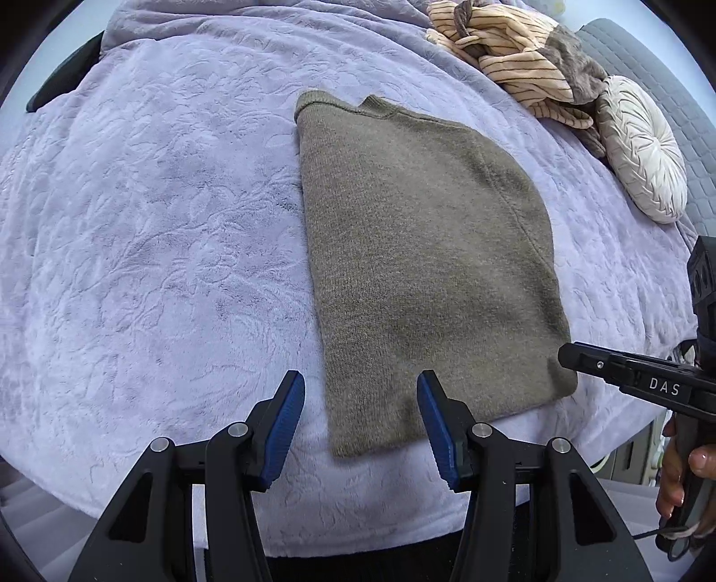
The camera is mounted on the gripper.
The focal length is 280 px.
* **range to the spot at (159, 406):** 14 centimetres.
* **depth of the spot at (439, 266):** 17 centimetres.
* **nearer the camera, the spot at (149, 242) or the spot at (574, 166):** The spot at (149, 242).
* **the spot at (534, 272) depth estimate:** 19 centimetres.
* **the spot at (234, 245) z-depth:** 18 centimetres.
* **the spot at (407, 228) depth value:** 17 centimetres.
